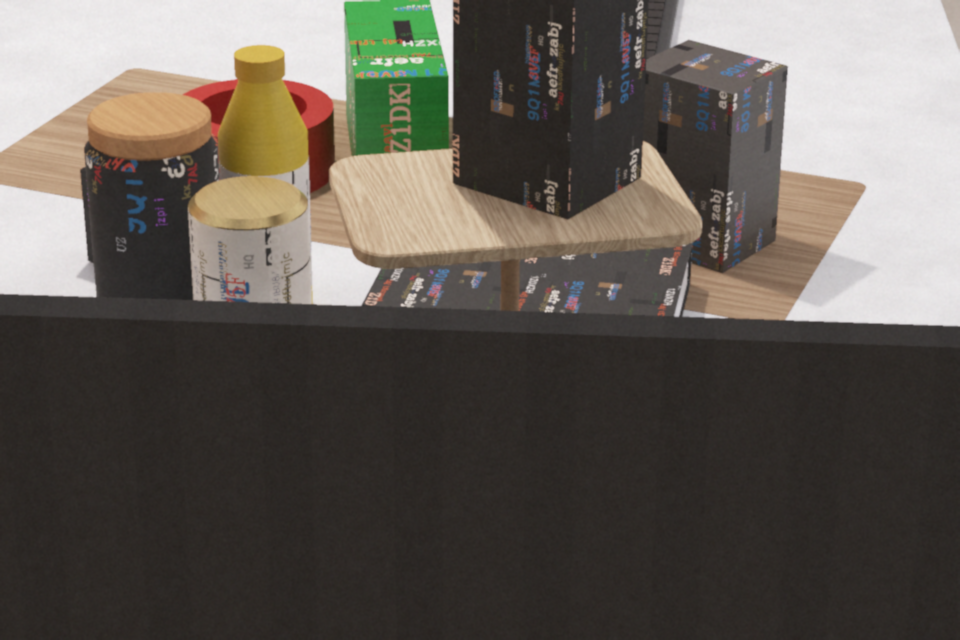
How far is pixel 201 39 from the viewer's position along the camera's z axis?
1.794m

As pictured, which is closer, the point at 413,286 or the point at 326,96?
the point at 413,286

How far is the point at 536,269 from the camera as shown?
1.350m

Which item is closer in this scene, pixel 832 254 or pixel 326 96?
pixel 832 254

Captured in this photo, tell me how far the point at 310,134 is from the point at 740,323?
61.6 centimetres

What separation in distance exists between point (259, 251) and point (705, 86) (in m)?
0.327

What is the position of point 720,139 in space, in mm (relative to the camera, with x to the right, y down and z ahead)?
(149, -112, 1375)

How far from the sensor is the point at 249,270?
3.946ft

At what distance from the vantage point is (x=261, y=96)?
1.293 metres

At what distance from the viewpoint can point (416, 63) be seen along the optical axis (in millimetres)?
1491

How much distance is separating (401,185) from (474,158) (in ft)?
0.140

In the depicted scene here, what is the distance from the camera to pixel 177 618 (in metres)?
1.015

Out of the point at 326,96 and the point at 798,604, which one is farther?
the point at 326,96

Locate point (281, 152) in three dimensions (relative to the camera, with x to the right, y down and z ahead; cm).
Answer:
(-11.7, -9.8, 130.0)

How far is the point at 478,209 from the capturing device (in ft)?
3.674

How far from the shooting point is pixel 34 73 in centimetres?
172.4

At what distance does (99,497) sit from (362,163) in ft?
0.877

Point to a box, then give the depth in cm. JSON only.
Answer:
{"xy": [720, 143], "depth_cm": 137.6}
